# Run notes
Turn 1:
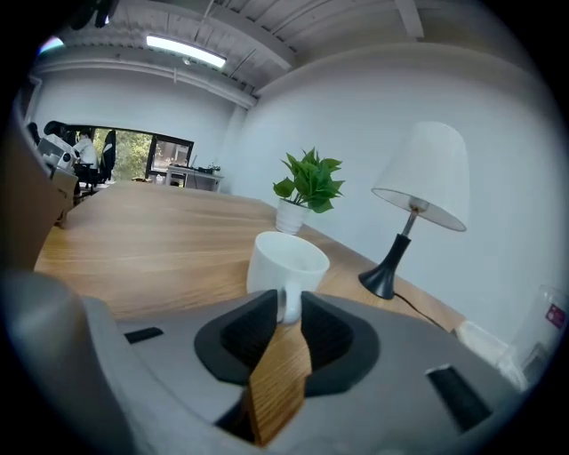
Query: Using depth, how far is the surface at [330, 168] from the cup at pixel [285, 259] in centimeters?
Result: around 38.3 cm
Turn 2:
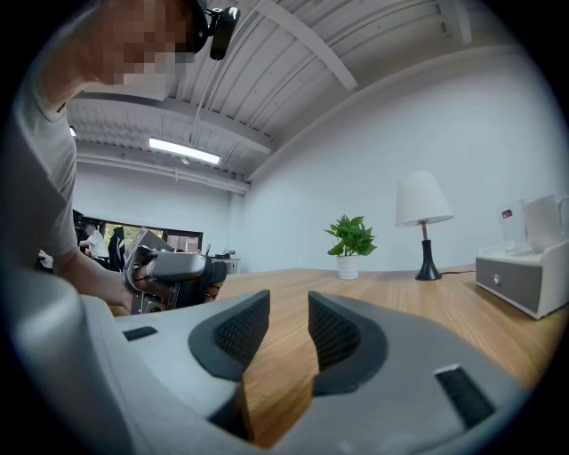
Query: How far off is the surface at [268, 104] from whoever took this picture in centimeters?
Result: around 166.6 cm
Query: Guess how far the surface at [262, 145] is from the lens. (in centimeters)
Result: around 223.7 cm
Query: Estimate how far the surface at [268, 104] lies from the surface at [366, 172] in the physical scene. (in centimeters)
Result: around 180.1 cm
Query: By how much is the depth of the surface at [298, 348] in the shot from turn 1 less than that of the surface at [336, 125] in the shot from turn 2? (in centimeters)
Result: 129.9 cm
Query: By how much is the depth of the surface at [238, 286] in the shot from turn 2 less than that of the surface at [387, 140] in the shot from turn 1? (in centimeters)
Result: 27.9 cm
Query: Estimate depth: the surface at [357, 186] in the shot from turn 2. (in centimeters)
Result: around 119.6 cm
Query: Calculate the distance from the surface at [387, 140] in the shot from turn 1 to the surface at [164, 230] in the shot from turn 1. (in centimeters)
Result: around 125.2 cm
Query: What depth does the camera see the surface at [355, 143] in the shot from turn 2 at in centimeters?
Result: around 122.0 cm
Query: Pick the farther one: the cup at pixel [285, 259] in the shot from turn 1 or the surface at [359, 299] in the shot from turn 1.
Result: the surface at [359, 299] in the shot from turn 1
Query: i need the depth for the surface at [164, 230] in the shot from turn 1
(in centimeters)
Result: around 21.4 cm
